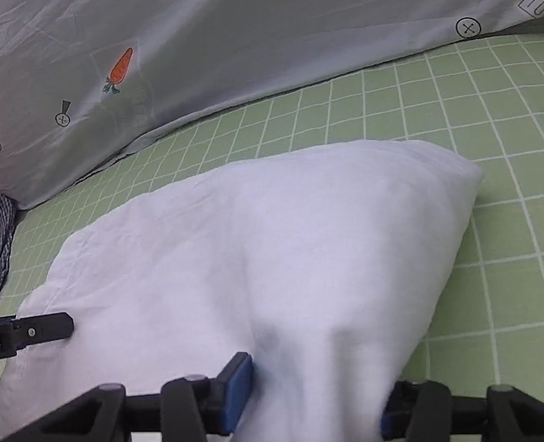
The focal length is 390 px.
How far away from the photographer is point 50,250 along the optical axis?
522 mm

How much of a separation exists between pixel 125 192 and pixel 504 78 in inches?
18.44

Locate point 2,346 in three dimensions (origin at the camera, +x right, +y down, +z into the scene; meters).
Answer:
(-0.166, 0.069, 0.188)

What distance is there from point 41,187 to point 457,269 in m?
0.733

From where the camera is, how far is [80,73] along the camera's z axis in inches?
19.50

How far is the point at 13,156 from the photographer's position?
2.027 ft

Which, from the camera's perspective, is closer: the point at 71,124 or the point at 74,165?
the point at 71,124

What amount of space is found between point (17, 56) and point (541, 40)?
2.265ft

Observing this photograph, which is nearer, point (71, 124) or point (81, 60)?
point (81, 60)

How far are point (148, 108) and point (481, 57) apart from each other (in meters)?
0.439

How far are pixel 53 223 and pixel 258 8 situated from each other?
452 millimetres

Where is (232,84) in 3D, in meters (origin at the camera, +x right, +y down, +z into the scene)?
(-0.055, -0.183, 0.501)

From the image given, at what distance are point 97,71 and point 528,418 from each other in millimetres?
589

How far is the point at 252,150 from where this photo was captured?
1.364ft

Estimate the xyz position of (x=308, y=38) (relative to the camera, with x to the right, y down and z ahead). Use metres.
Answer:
(0.040, -0.225, 0.444)

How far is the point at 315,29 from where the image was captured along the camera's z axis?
1.425ft

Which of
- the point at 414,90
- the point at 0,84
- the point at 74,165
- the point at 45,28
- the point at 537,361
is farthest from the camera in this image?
the point at 74,165

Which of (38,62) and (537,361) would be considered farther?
(38,62)

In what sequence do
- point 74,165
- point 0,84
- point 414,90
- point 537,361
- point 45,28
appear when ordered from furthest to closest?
point 74,165
point 0,84
point 45,28
point 414,90
point 537,361

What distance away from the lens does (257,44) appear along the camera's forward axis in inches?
18.01

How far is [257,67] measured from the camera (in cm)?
47.9

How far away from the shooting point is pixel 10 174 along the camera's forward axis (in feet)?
2.172

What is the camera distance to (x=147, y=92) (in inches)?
20.33
